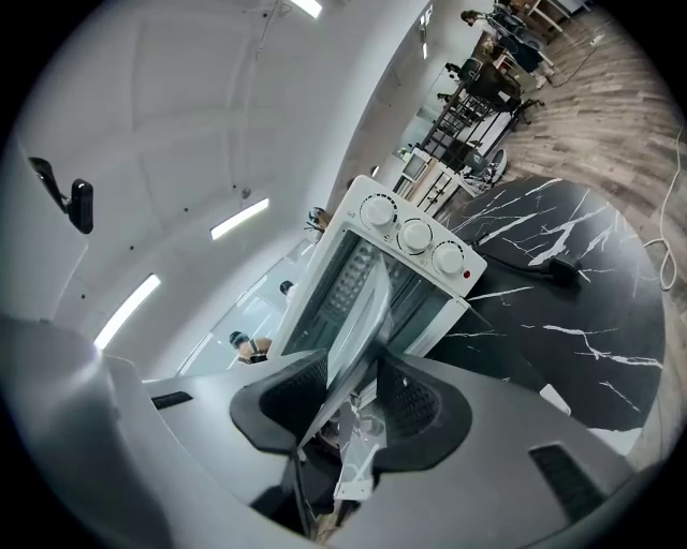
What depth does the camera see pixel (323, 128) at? 248.5 centimeters
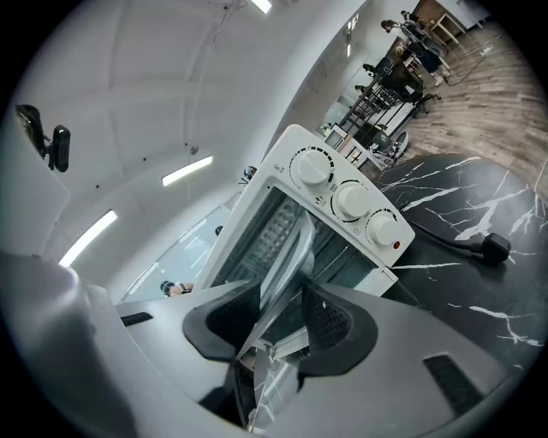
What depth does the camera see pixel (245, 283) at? 9.4 centimeters
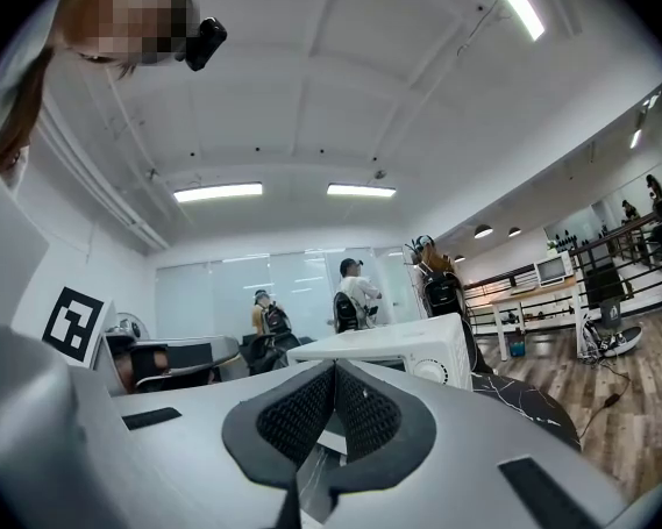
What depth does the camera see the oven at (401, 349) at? 24.9 centimeters
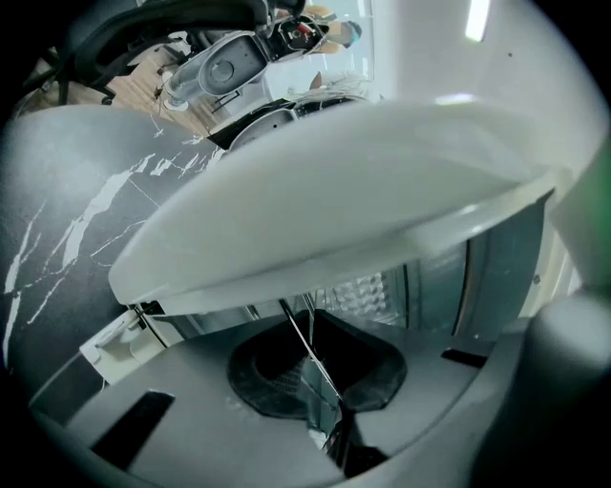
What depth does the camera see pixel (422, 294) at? 22.3 centimeters
